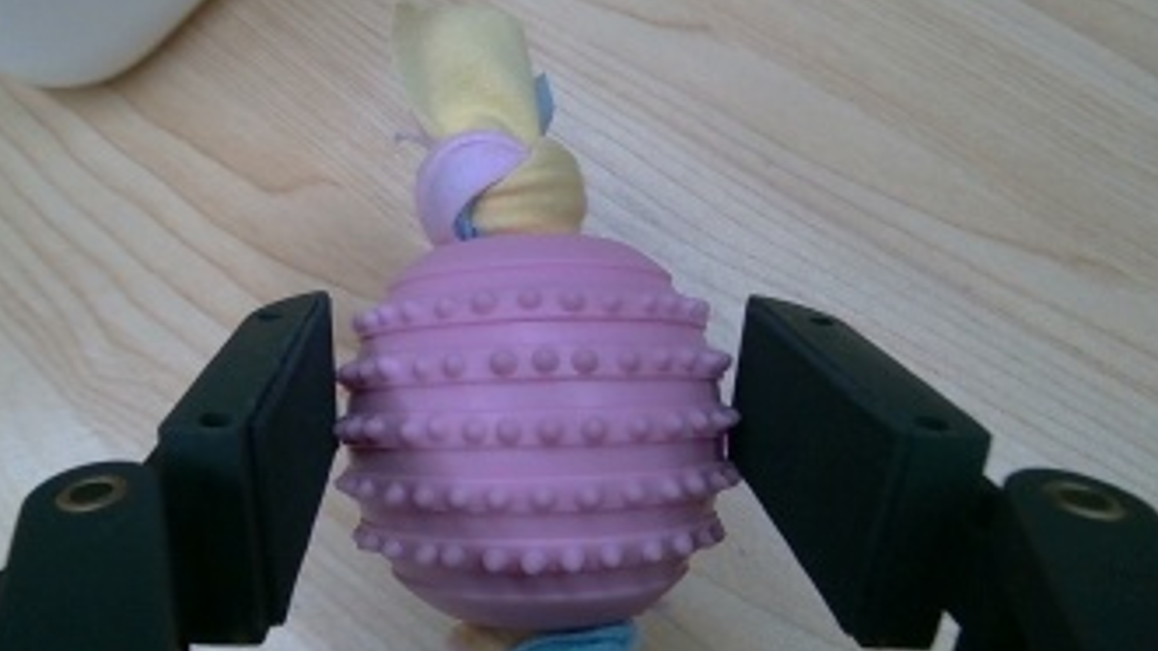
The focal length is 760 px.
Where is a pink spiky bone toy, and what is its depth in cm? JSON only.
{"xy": [533, 421], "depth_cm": 8.5}
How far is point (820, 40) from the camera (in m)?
0.198
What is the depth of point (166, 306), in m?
0.187
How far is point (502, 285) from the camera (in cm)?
9.1
